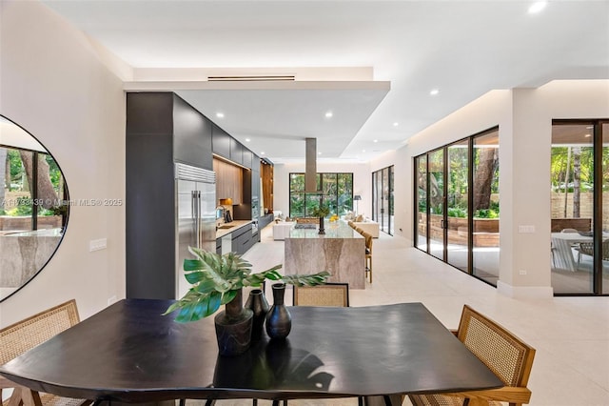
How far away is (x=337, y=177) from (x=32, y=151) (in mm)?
11720

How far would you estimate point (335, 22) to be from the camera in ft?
8.29

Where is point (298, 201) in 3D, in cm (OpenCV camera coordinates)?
(-32, -7, 1300)

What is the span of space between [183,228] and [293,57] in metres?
2.70

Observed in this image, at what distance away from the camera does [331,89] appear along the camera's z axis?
3166mm

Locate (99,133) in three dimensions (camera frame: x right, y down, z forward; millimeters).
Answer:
(-2335, -786, 2895)

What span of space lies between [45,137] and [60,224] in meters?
0.80

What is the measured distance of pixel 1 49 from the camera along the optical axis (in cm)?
194

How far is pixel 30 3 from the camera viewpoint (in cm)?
216

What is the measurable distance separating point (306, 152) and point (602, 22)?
4.40 m

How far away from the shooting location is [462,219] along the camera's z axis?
531 cm

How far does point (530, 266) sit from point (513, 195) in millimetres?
1124

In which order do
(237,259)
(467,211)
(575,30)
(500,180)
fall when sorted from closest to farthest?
(237,259) < (575,30) < (500,180) < (467,211)

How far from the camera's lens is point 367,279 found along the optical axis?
4.90m

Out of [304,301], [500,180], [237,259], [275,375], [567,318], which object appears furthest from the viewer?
[500,180]

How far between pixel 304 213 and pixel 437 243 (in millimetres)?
7459

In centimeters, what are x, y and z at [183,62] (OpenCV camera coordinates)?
(-161, -186, 338)

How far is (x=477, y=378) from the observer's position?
3.57ft

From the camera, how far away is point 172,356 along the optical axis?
4.00 feet

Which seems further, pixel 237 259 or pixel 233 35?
pixel 233 35

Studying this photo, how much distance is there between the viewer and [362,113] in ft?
13.1

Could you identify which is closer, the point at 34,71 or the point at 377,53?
the point at 34,71

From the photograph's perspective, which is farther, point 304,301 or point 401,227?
point 401,227
